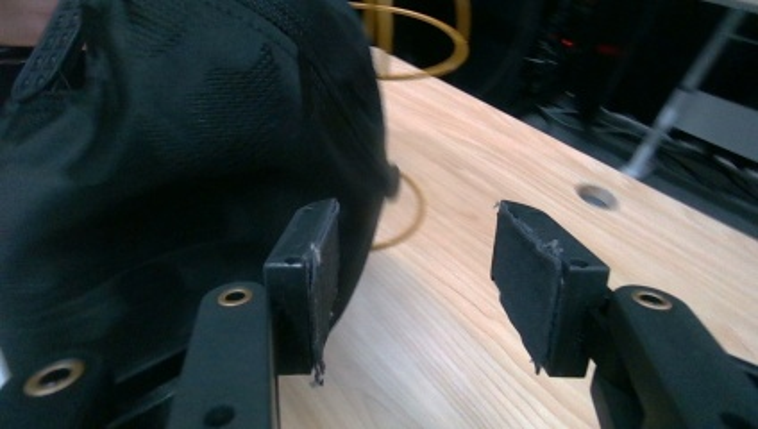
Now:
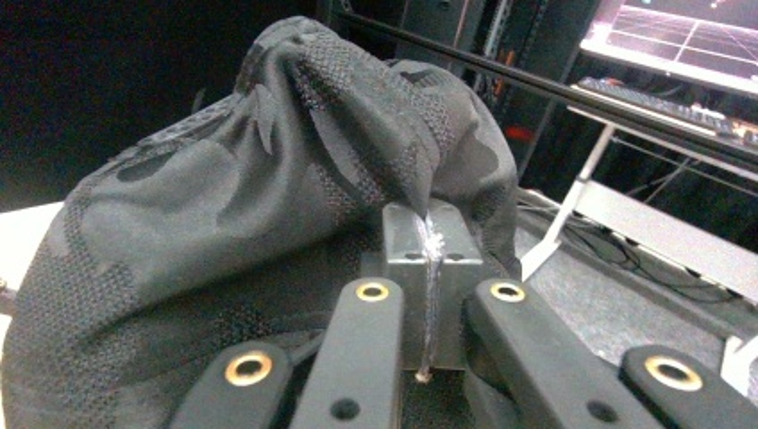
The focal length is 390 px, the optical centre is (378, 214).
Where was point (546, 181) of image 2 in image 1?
[638, 102]
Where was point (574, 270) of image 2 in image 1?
[668, 195]
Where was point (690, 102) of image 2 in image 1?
out of view
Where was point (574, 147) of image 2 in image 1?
[679, 61]
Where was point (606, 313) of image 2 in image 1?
hidden
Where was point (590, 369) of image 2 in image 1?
on the gripper
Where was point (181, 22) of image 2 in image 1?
out of view
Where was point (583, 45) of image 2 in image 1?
out of view
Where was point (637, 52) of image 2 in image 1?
out of view
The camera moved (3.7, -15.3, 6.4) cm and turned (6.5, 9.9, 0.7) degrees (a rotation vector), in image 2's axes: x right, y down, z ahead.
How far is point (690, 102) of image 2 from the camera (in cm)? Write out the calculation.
In image 1: out of view, so can't triangulate
Depth ≈ 129.5 cm
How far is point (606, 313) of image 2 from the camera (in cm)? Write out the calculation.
In image 1: hidden, so can't triangulate
Depth ≈ 151.9 cm
